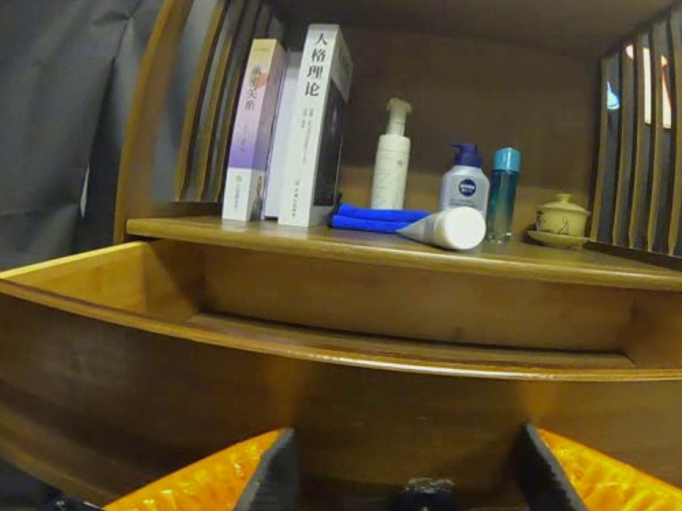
Question: Depth estimate for pixel (202, 316), please. Tell me briefly.
Answer: Roughly 46.8 centimeters from the viewpoint.

Question: What margin of depth does pixel (671, 213) have over pixel (153, 425)? Tell me briefly.
Answer: Looks like 22.7 centimeters.

Question: Taking depth into account, what's the distance between pixel (341, 390) and pixel (671, 213)? Tell me briefly.
Answer: roughly 43.9 centimeters

Question: Estimate how far pixel (99, 186) lies from pixel (399, 118) in the physical scene. Tell me briefly.
Answer: Close to 65.0 centimeters.

Question: Length of the straight line joining pixel (153, 425) and pixel (202, 316)? Tell me briefly.
Answer: About 32.1 centimeters apart.

Question: Depth reading at pixel (341, 390)? Tell me briefly.
Answer: Pixel (341, 390) sits about 14.0 centimeters away.

Question: What distance separates pixel (278, 112) from the camera? Tell me briefly.
Answer: Maybe 48.1 centimeters.

Question: From the camera, how far is pixel (399, 118)? Tell me briefly.
Answer: I'd estimate 55.5 centimeters.

